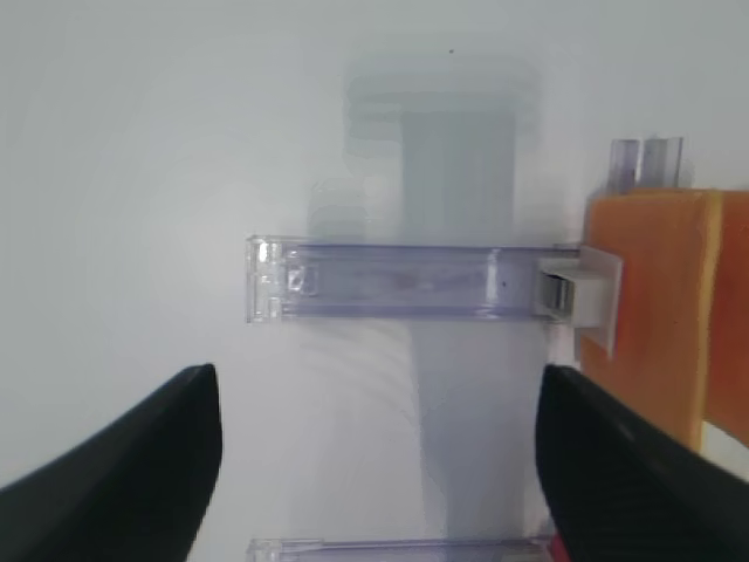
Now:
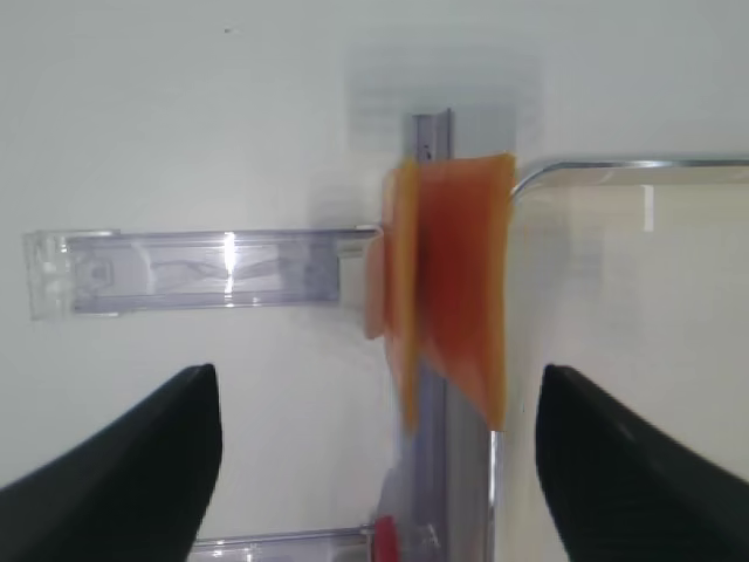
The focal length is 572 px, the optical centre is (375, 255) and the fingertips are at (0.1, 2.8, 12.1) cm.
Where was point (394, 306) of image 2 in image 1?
[672, 332]
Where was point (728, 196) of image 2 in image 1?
out of view
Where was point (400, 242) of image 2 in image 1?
[709, 268]
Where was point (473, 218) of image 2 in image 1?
out of view
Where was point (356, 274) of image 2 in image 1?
[595, 296]
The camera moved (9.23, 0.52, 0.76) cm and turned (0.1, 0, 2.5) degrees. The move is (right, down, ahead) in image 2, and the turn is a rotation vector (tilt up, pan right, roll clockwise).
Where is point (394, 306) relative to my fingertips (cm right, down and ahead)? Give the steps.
In image 1: (672, 332)
Lens distortion: small
Without the rotation = (672, 332) rotated by (-0.1, 0, -2.5) degrees = (675, 320)
Disparity in x = 675 - 394 = 281 px
Pixels from centre = 675 - 375 = 300 px
Depth = (focal length * move right - pixels from centre * move ahead) / disparity = (572 * 9.23 - 300 * 0.76) / 281 = (5279.56 - 228) / 281 = 5051.56 / 281 = 18.0 cm
Right of the camera = (x - centre x) * depth / focal length = (394 - 375) * 18.0 / 572 = 0.6 cm
Down from the camera = (y - centre y) * depth / focal length = (306 - 255) * 18.0 / 572 = 1.6 cm
From the fingertips = (right, down, depth) - fingertips = (0.6, 1.6, 18.0) - (0.1, 2.8, 12.1) = (0.5, -1.2, 5.9) cm
Between the fingers? no
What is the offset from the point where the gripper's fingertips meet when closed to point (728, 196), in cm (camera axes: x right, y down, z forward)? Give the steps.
In image 1: out of view, so can't triangulate
Depth by eye ≈ 27.0 cm
Right of the camera ≈ 16.5 cm
Down from the camera ≈ -2.8 cm
From the fingertips = (right, down, depth) - fingertips = (16.5, -2.8, 27.0) - (0.1, 2.8, 12.1) = (16.4, -5.6, 14.9) cm
Between the fingers? no
